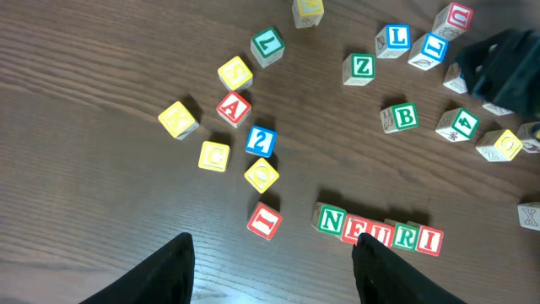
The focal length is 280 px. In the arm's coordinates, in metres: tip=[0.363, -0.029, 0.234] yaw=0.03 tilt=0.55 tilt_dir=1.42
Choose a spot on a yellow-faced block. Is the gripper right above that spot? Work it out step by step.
Yellow-faced block: pixel (261, 176)
Spot straight below the gripper: (248, 197)
Offset right in the picture ~ 0.014 m
Offset up in the picture ~ 0.026 m
Picture right, in the arm's axes = (cos(yaw), sin(yaw)) = (cos(0.03), sin(0.03)) = (1.000, 0.030)
Picture up, in the arm's axes = (-sin(yaw), cos(yaw)) = (-0.030, 1.000)
Move = offset right * picture right + offset up * picture up = 0.014 * (1.000, 0.030) + 0.026 * (-0.030, 1.000) = (0.013, 0.026) m
Goal = tip + move = (0.363, -0.029) + (0.013, 0.026) = (0.376, -0.003) m
Length of the move = sqrt(0.013**2 + 0.026**2) = 0.029 m
Lined up (within 0.02 m)? 0.029 >= 0.02, so no
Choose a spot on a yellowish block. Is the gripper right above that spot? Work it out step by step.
Yellowish block: pixel (234, 73)
Spot straight below the gripper: (248, 197)
Offset right in the picture ~ -0.019 m
Offset up in the picture ~ 0.143 m
Picture right, in the arm's axes = (cos(yaw), sin(yaw)) = (cos(0.03), sin(0.03)) = (1.000, 0.030)
Picture up, in the arm's axes = (-sin(yaw), cos(yaw)) = (-0.030, 1.000)
Move = offset right * picture right + offset up * picture up = -0.019 * (1.000, 0.030) + 0.143 * (-0.030, 1.000) = (-0.023, 0.142) m
Goal = tip + move = (0.363, -0.029) + (-0.023, 0.142) = (0.340, 0.113) m
Length of the move = sqrt((-0.023)**2 + 0.142**2) = 0.144 m
Lined up (within 0.02 m)? 0.144 >= 0.02, so no
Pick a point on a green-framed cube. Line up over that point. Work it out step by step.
Green-framed cube: pixel (267, 42)
Spot straight below the gripper: (248, 197)
Offset right in the picture ~ 0.016 m
Offset up in the picture ~ 0.180 m
Picture right, in the arm's axes = (cos(yaw), sin(yaw)) = (cos(0.03), sin(0.03)) = (1.000, 0.030)
Picture up, in the arm's axes = (-sin(yaw), cos(yaw)) = (-0.030, 1.000)
Move = offset right * picture right + offset up * picture up = 0.016 * (1.000, 0.030) + 0.180 * (-0.030, 1.000) = (0.011, 0.180) m
Goal = tip + move = (0.363, -0.029) + (0.011, 0.180) = (0.374, 0.151) m
Length of the move = sqrt(0.011**2 + 0.180**2) = 0.180 m
Already lined up (within 0.02 m)? 0.180 >= 0.02, so no
